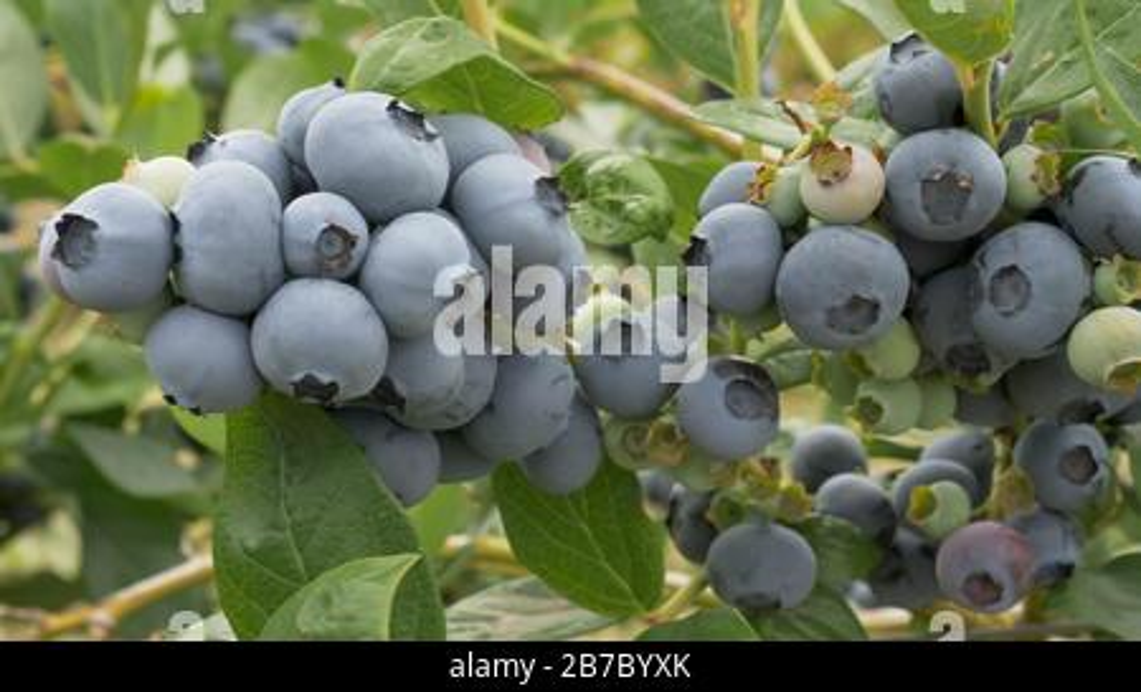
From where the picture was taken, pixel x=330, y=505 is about 32.1 centimetres away.
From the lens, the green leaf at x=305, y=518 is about 32.4 centimetres away.
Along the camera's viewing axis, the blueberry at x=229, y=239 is 29.8 centimetres out.
